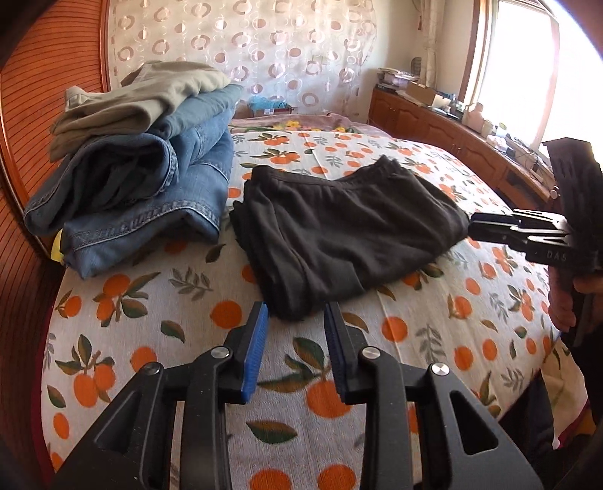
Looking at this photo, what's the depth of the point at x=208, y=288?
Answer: 15.5 cm
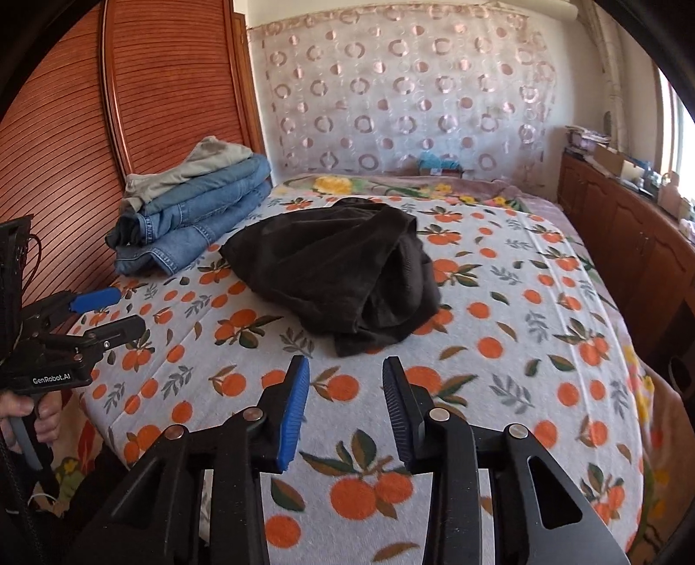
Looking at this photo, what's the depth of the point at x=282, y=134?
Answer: 189.6 cm
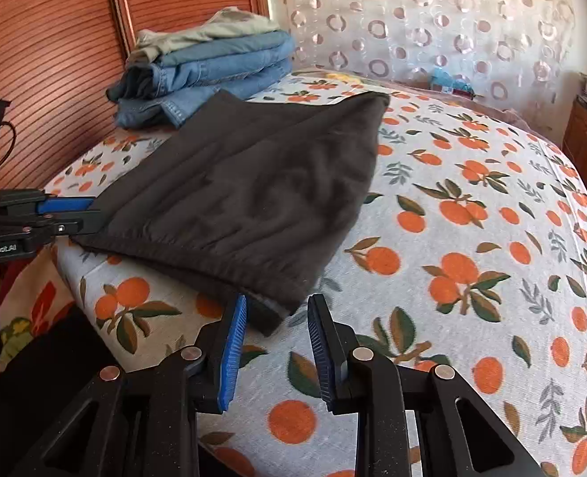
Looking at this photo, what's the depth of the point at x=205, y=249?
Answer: 15.1 cm
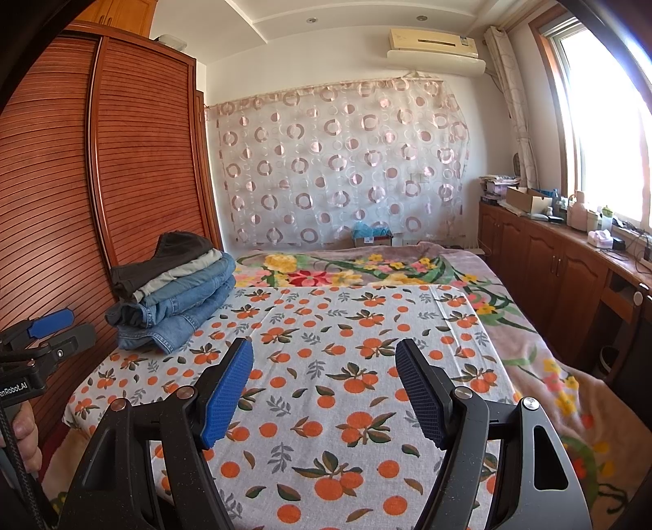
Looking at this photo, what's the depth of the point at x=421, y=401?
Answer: 8.0 cm
